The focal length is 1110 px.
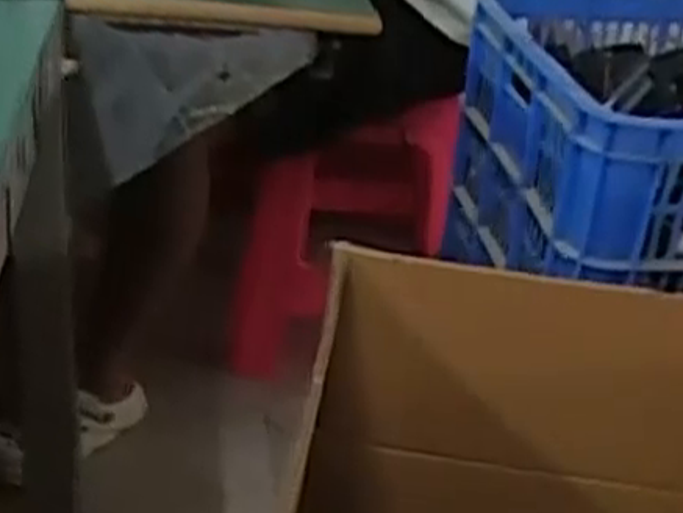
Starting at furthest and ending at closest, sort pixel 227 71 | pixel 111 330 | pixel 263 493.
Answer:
pixel 111 330 > pixel 263 493 > pixel 227 71

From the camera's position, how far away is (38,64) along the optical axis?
0.841 meters

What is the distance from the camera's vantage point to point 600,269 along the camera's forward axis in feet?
2.756

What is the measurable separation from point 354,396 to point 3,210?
0.417 m

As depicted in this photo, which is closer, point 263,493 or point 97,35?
point 97,35

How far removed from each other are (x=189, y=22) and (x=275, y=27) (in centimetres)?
7.1

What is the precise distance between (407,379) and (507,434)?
0.092m

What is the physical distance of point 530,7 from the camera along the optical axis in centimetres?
113.9

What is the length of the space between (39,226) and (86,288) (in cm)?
82.6

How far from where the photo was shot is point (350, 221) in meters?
2.058

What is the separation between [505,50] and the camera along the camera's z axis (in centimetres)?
101.3

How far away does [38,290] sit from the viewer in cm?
100.9

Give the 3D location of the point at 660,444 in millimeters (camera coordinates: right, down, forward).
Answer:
(251, 149, 889)

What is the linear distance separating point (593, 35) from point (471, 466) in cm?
45.7

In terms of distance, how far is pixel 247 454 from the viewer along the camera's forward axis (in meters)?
1.560

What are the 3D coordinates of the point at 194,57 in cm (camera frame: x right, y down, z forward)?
(-12.2, -16.5, 92.3)

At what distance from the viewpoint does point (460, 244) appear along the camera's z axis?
3.658 feet

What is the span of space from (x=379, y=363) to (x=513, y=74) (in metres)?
0.305

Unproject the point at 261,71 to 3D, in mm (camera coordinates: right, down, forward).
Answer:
(-67, -155, 934)

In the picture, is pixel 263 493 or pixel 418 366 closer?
pixel 418 366

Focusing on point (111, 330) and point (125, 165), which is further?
point (111, 330)

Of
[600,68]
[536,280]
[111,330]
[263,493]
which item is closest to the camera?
[536,280]

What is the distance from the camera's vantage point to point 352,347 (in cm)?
88.6
